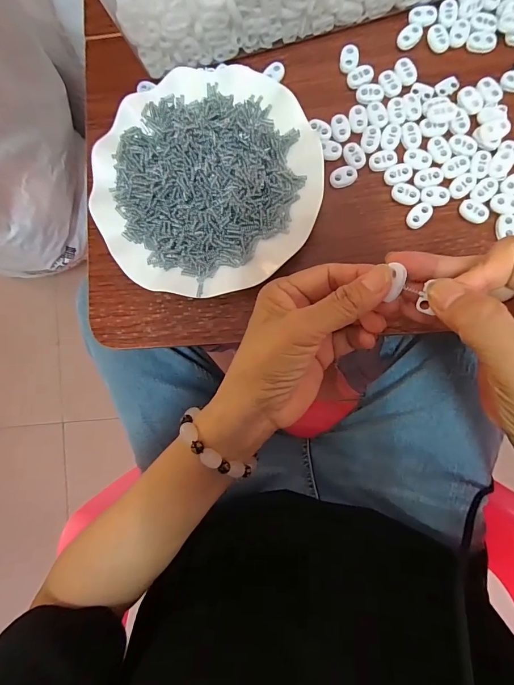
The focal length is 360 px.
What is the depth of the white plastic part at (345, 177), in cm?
30.2
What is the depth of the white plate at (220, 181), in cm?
30.2
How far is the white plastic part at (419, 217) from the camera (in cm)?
29.4
